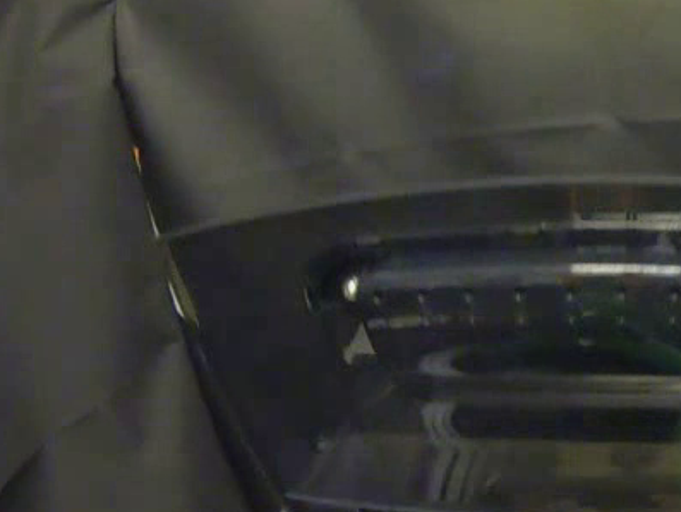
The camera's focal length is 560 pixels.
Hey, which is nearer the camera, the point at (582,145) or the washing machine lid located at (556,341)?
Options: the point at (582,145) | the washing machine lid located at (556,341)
the washing machine lid located at (556,341)

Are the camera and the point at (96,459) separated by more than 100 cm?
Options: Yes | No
No

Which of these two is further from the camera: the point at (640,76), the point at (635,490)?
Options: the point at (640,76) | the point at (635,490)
the point at (640,76)

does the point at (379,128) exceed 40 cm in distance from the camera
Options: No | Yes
Yes

